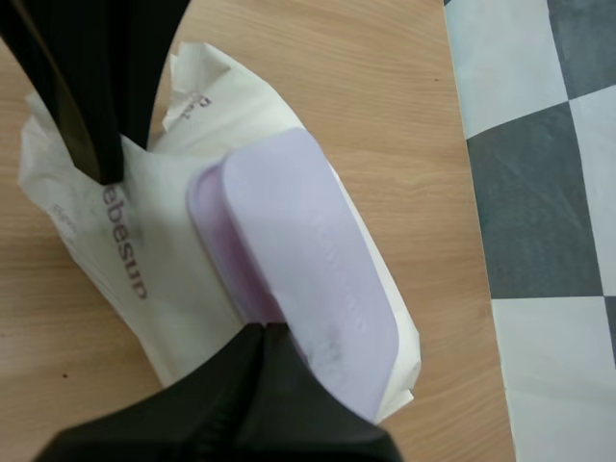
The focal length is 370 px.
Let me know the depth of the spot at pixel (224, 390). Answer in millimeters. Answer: 71 millimeters.
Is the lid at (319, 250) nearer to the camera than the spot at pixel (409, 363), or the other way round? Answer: The lid at (319, 250).
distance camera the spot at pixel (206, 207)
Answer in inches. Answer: 4.4 inches.
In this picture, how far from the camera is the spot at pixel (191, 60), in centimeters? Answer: 17.7 centimeters.
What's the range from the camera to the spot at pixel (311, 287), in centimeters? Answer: 12.6 centimeters.
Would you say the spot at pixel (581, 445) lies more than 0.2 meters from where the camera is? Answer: Yes.
